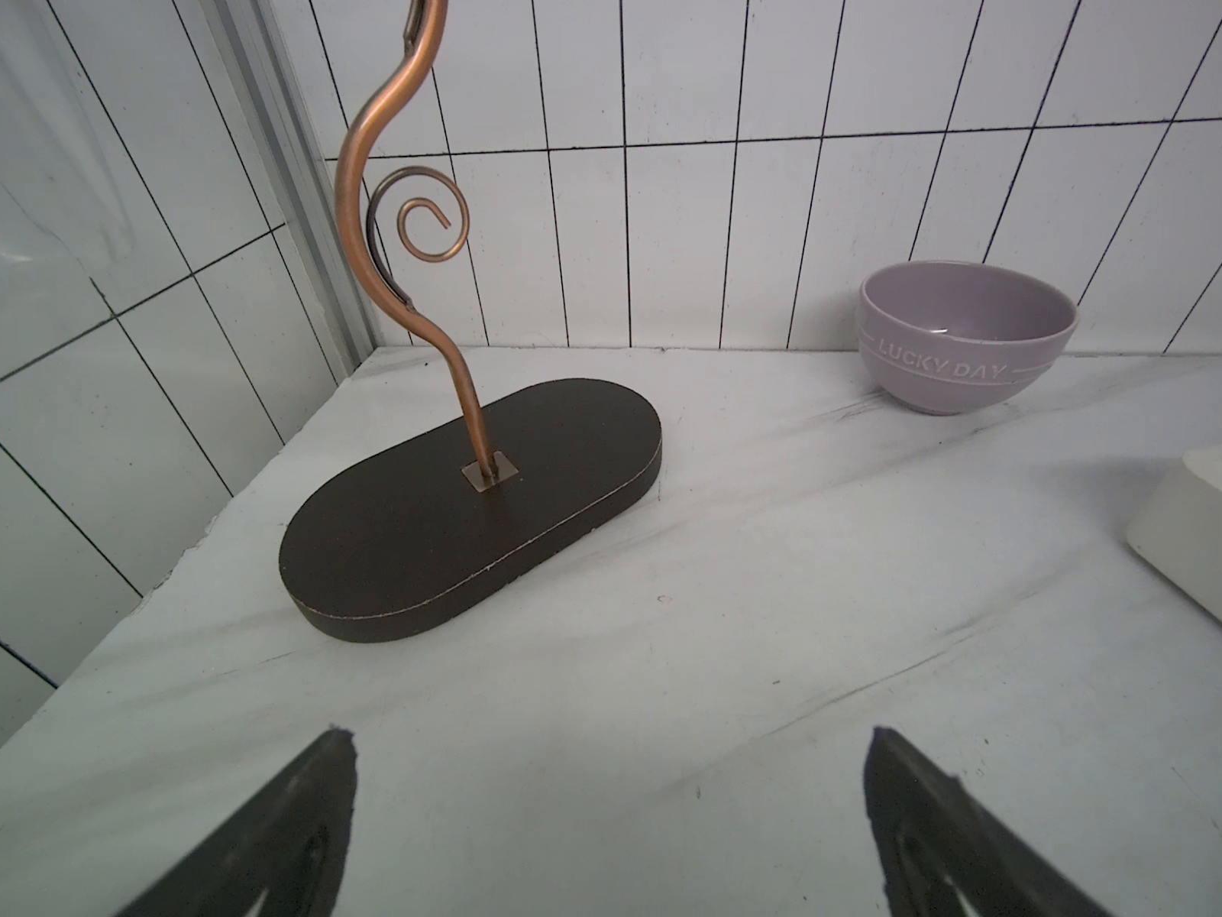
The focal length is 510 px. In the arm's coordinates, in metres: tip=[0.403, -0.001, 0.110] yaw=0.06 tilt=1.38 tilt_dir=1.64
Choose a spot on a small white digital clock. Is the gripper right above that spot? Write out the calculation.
Small white digital clock: pixel (1204, 539)
Going straight down, the gripper lands at: (613, 914)
Gap right in the image ≈ 0.247 m
Gap up in the image ≈ 0.102 m
Image right, in the arm's axes = (cos(yaw), sin(yaw)) = (cos(0.06), sin(0.06)) = (0.998, 0.060)
Image up, in the arm's axes = (-sin(yaw), cos(yaw)) = (-0.060, 0.998)
Move = gap right · image right + gap up · image up = 0.247 · (0.998, 0.060) + 0.102 · (-0.060, 0.998) = (0.240, 0.117) m
Target = tip + move = (0.403, -0.001) + (0.240, 0.117) = (0.643, 0.116) m
Length of the move = √(0.240² + 0.117²) = 0.267 m
Lined up (within 0.02 m)? 0.267 ≥ 0.02, so no
